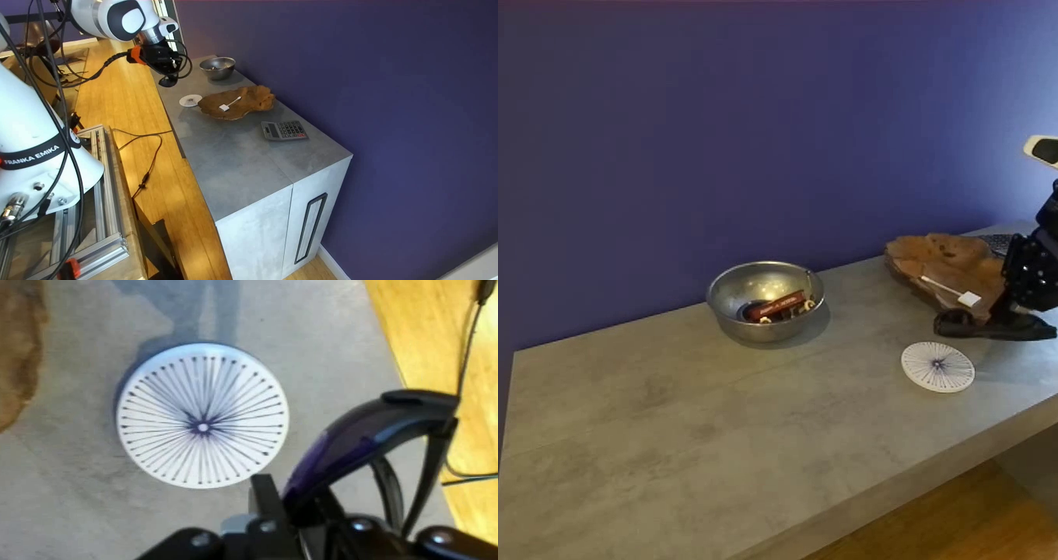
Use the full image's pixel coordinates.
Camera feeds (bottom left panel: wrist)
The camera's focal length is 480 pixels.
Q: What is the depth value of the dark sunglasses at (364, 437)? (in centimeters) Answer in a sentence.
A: In camera coordinates, the dark sunglasses at (364, 437) has a depth of 13 cm.
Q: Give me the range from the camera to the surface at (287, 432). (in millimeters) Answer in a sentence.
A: Looking through the camera, the surface at (287, 432) is about 304 mm away.
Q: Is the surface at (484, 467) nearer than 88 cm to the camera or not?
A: No.
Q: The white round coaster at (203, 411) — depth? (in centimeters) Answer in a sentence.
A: Relative to the camera, the white round coaster at (203, 411) sits at a depth of 28 cm.
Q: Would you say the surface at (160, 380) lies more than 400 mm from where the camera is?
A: No.
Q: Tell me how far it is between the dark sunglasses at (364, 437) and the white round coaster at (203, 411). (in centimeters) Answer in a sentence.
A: The segment joining the dark sunglasses at (364, 437) and the white round coaster at (203, 411) has a length of 16 cm.
